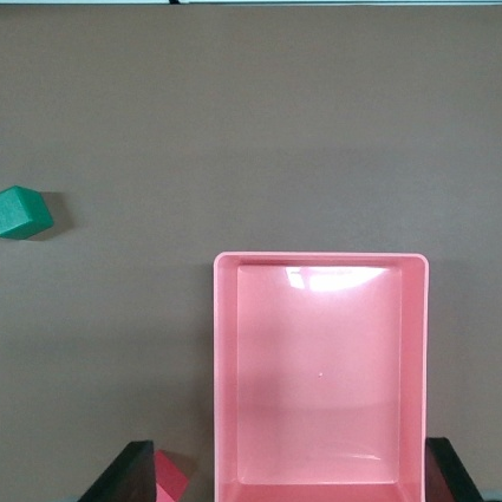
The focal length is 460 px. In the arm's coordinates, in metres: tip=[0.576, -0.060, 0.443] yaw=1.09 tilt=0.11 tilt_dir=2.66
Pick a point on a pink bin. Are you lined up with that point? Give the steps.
Pink bin: pixel (321, 331)
Where the gripper would land: (309, 323)
Error right in the picture ≈ 0.016 m
Error up in the picture ≈ -0.011 m
Picture right, in the arm's axes = (cos(yaw), sin(yaw)) = (cos(1.09), sin(1.09)) = (0.462, 0.887)
Picture up, in the arm's axes = (-sin(yaw), cos(yaw)) = (-0.887, 0.462)
Move = error right * picture right + error up * picture up = 0.016 * (0.462, 0.887) + (-0.011) * (-0.887, 0.462) = (0.017, 0.009) m
Target = tip + move = (0.576, -0.060) + (0.017, 0.009) = (0.593, -0.051) m
Length of the move = sqrt(0.017^2 + 0.009^2) = 0.019 m
Lined up (within 0.02 m)? 0.019 < 0.02, so yes
